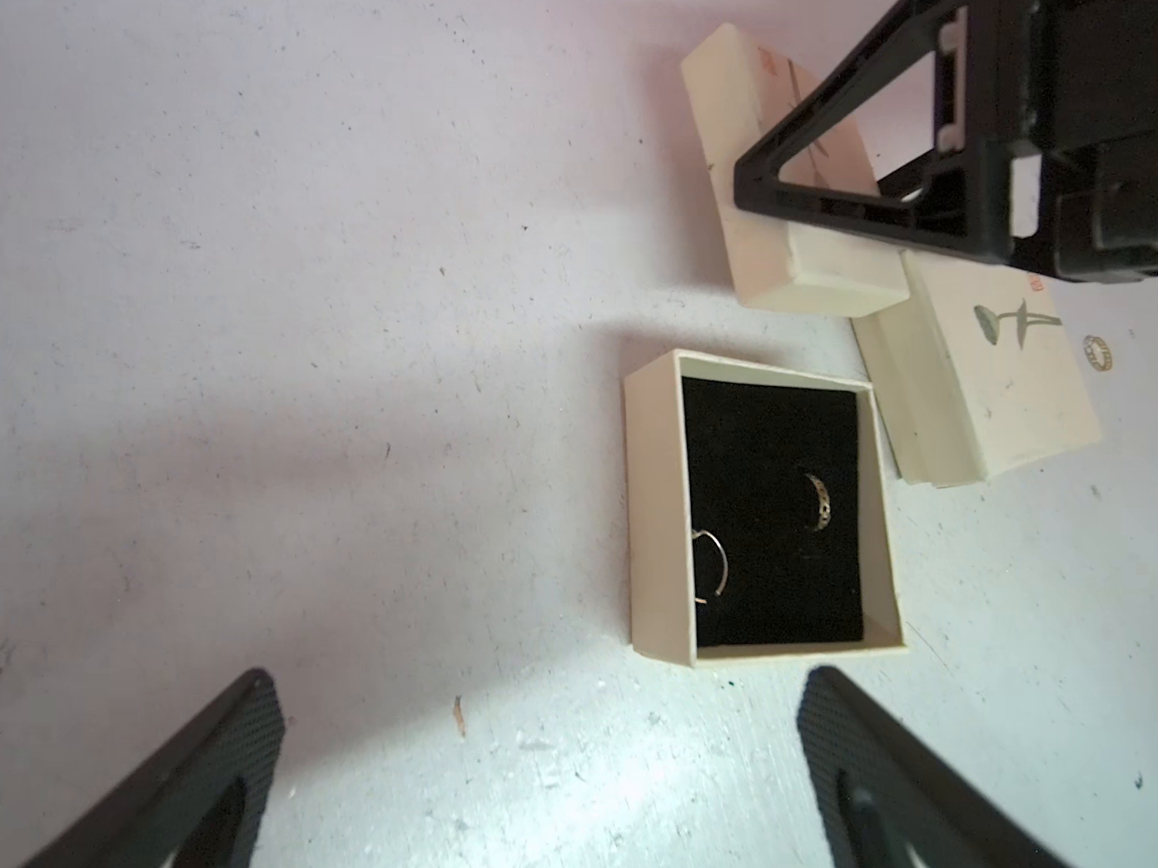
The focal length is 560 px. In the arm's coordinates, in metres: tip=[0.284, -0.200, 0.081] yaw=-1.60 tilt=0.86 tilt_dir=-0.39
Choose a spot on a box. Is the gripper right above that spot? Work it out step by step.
Box: pixel (661, 452)
Where the gripper would land: (443, 658)
Error right in the image ≈ 0.061 m
Error up in the image ≈ 0.055 m
Image right, in the arm's axes = (cos(yaw), sin(yaw)) = (cos(-1.60), sin(-1.60)) = (-0.029, -1.000)
Image up, in the arm's axes = (-sin(yaw), cos(yaw)) = (1.000, -0.029)
Move = error right × image right + error up × image up = 0.061 × (-0.029, -1.000) + 0.055 × (1.000, -0.029) = (0.053, -0.063) m
Target = tip + move = (0.284, -0.200) + (0.053, -0.063) = (0.337, -0.263) m
Length of the move = √(0.053² + (-0.063)²) = 0.082 m
Lined up (within 0.02 m)? 0.082 ≥ 0.02, so no
